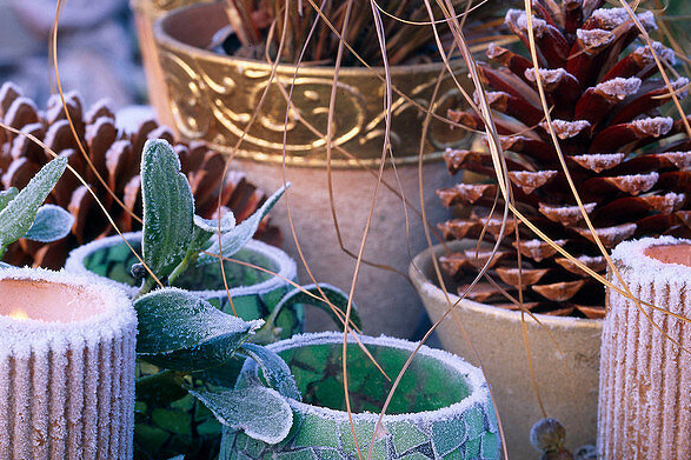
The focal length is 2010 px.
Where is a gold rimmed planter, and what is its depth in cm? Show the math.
Location: (323, 154)
Opposite edges: (165, 14), (424, 245)
Size in pixels = sqrt((424 - 165)^2 + (245 - 14)^2) = 347 px
Physical size: about 15.7 cm
Depth = focal length * physical size / size in pixels = 2010 * 15.7 / 347 = 90.9 cm
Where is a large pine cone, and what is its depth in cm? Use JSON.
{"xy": [590, 153], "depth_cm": 81.3}
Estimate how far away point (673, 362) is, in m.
0.73
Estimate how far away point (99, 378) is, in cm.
68.0
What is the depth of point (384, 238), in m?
0.93
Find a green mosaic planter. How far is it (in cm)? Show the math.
Location: (392, 442)
Opposite edges: (221, 438), (496, 432)
Size in pixels = sqrt((496 - 221)^2 + (438 - 432)^2) = 275 px
Physical size: about 9.8 cm
Depth = focal length * physical size / size in pixels = 2010 * 9.8 / 275 = 71.6 cm
